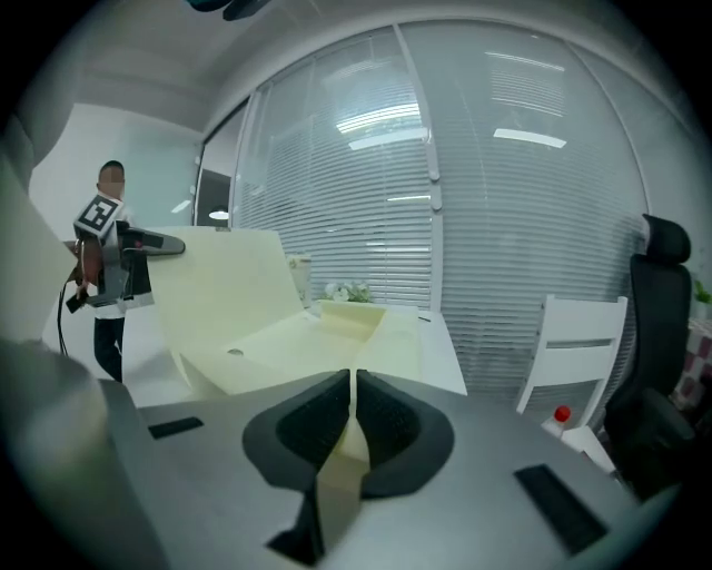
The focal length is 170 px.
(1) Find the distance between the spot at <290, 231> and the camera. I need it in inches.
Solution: Estimated at 27.9in.
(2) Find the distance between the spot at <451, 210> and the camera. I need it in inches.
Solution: Estimated at 18.0in.
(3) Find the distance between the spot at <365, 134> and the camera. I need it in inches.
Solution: Estimated at 20.9in.
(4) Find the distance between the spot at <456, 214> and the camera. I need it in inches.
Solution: Estimated at 17.8in.
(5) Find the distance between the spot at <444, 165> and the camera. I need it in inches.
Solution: Estimated at 17.3in.
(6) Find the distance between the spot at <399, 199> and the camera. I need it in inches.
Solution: Estimated at 20.6in.
